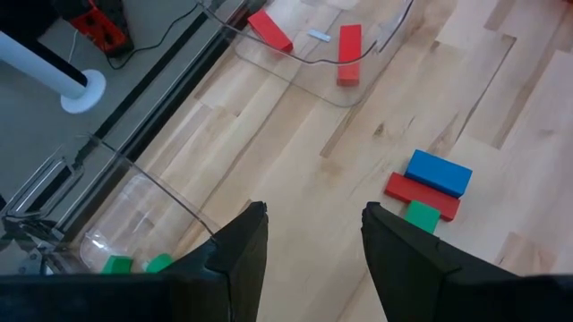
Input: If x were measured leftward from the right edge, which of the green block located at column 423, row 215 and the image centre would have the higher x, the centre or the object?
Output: the centre
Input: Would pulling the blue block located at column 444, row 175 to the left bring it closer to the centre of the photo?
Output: yes
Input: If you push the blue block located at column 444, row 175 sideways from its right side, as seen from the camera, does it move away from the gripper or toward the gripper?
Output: toward the gripper
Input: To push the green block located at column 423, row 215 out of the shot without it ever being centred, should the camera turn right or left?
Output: left
